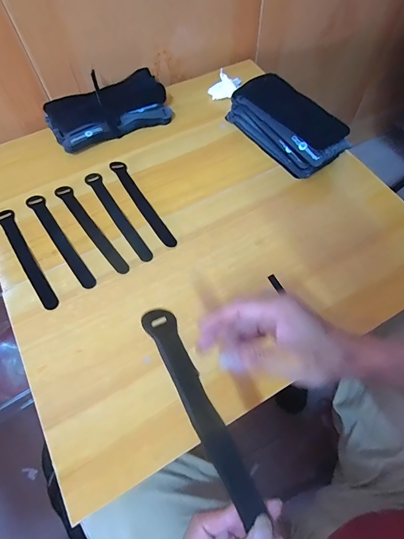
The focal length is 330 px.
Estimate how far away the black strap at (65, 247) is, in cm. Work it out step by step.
Edge pixels: (32, 196), (93, 286)
Real size: about 16.2 cm
Size in the image = sqrt((93 - 32)^2 + (286 - 196)^2) = 109 px
Distance = focal length * real size / size in the image = 330 * 16.2 / 109 = 49.0 cm
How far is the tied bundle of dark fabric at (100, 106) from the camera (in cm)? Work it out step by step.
Edge pixels: (47, 124), (164, 87)
Real size: about 21.9 cm
Size in the image = sqrt((164 - 47)^2 + (124 - 87)^2) = 123 px
Distance = focal length * real size / size in the image = 330 * 21.9 / 123 = 58.8 cm
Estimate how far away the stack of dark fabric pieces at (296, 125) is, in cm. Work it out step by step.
Edge pixels: (242, 84), (332, 160)
Real size: about 20.1 cm
Size in the image = sqrt((332 - 242)^2 + (160 - 84)^2) = 118 px
Distance = focal length * real size / size in the image = 330 * 20.1 / 118 = 56.2 cm
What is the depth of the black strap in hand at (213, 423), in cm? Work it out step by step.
Edge pixels: (152, 309), (258, 519)
Real size: about 19.1 cm
Size in the image = sqrt((258 - 152)^2 + (519 - 309)^2) = 235 px
Distance = focal length * real size / size in the image = 330 * 19.1 / 235 = 26.8 cm
